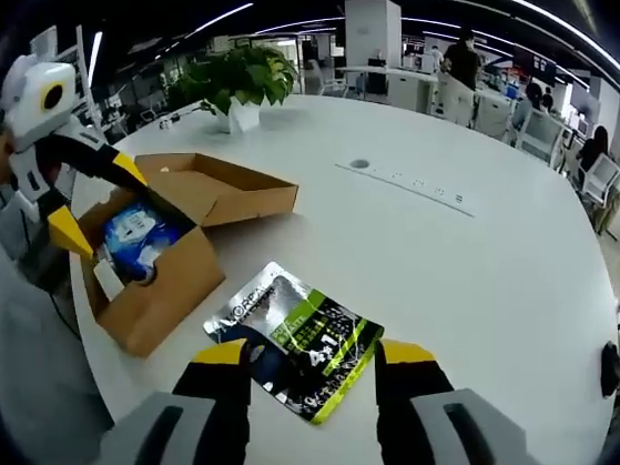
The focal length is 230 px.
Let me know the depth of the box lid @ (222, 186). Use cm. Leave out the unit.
38.8

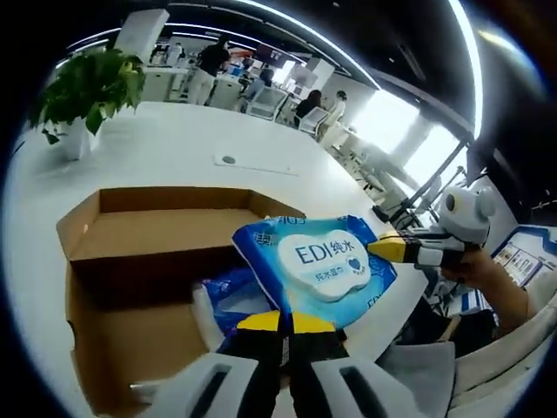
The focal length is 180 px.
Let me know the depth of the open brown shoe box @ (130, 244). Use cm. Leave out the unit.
14.4

